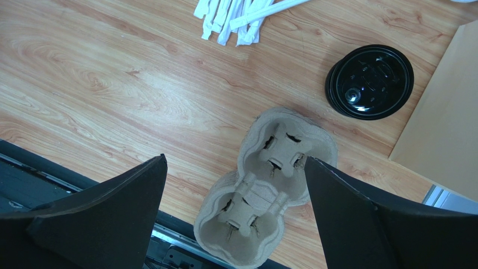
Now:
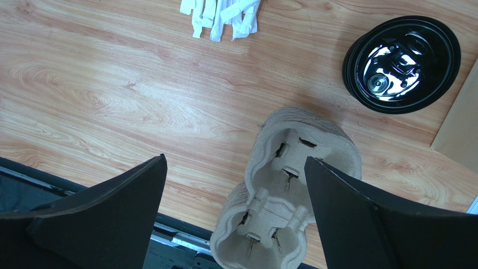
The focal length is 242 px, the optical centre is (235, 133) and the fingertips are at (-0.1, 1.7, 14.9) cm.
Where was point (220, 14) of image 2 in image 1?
[230, 22]
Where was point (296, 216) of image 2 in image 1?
[277, 202]
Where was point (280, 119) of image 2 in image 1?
[275, 111]
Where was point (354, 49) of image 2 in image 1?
[336, 66]
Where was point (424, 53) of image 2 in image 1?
[388, 76]
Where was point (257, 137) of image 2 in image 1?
[252, 126]
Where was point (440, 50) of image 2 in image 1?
[399, 75]
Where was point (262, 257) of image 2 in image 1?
[240, 244]
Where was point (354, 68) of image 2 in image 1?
[336, 81]
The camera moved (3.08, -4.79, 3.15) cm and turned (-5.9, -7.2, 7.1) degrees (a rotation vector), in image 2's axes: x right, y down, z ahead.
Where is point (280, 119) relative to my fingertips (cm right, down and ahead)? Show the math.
Same point in image 1: (275, 111)
Lens distortion: small
With the camera's turn undone = (275, 111) rotated by (5.9, 7.2, -7.1) degrees = (303, 78)
Shift in y = 78 - 119 = -41 px
Pixels from centre = 78 - 133 = -55 px
Depth = (focal length * move down - pixels from centre * move ahead) / shift = (242 * (-4.79) - (-55) * 3.15) / (-41) = (-1159.18 - (-173.25)) / (-41) = -985.93 / (-41) = 24.0 cm
Right of the camera = (x - centre x) * depth / focal length = (280 - 235) * 24.0 / 242 = 4.5 cm
Down from the camera = (y - centre y) * depth / focal length = (119 - 133) * 24.0 / 242 = -1.4 cm
From the fingertips = (right, down, depth) - fingertips = (4.5, -1.4, 24.0) - (-0.1, 1.7, 14.9) = (4.6, -3.1, 9.1) cm
Is that point where the fingertips would close? no
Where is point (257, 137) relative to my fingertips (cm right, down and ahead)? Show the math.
Same point in image 1: (252, 126)
Lens distortion: small
With the camera's turn undone = (252, 126) rotated by (5.9, 7.2, -7.1) degrees = (281, 97)
Shift in y = 97 - 137 = -40 px
Pixels from centre = 97 - 133 = -36 px
Depth = (focal length * move down - pixels from centre * move ahead) / shift = (242 * (-4.79) - (-36) * 3.15) / (-40) = (-1159.18 - (-113.4)) / (-40) = -1045.78 / (-40) = 26.1 cm
Right of the camera = (x - centre x) * depth / focal length = (257 - 235) * 26.1 / 242 = 2.4 cm
Down from the camera = (y - centre y) * depth / focal length = (137 - 133) * 26.1 / 242 = 0.4 cm
From the fingertips = (right, down, depth) - fingertips = (2.4, 0.4, 26.1) - (-0.1, 1.7, 14.9) = (2.5, -1.3, 11.2) cm
Is that point where the fingertips would close? no
